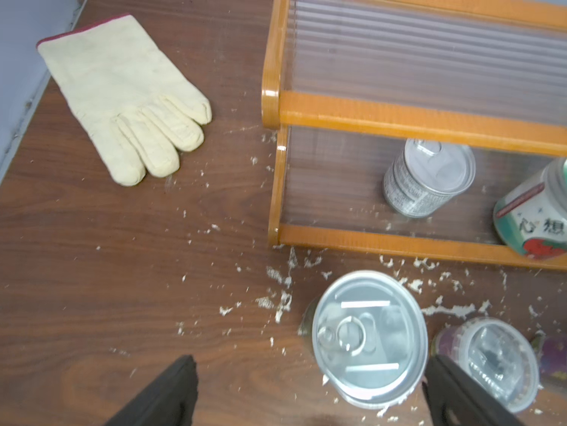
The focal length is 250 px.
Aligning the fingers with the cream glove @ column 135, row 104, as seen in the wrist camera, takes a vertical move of 6.8 cm up.
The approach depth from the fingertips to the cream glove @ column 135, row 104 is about 28.4 cm.
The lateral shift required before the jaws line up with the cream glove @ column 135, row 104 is 21.6 cm left.
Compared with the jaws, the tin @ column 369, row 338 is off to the right.
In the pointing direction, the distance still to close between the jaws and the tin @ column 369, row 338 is 5.3 cm.
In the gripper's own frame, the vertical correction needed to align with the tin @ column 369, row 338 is 4.7 cm down.
